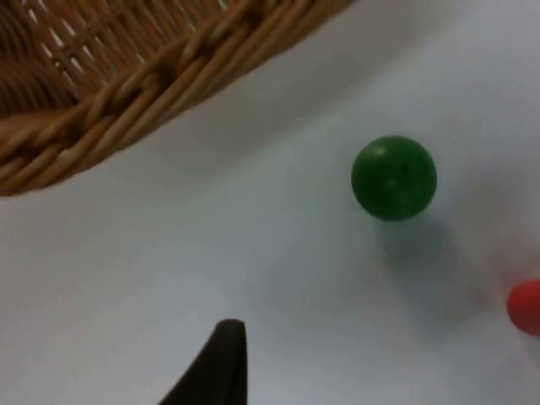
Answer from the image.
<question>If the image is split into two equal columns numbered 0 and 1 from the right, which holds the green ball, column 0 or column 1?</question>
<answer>column 0</answer>
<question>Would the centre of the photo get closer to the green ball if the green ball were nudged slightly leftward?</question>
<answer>yes</answer>
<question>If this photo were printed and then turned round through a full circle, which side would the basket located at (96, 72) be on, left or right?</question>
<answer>left</answer>
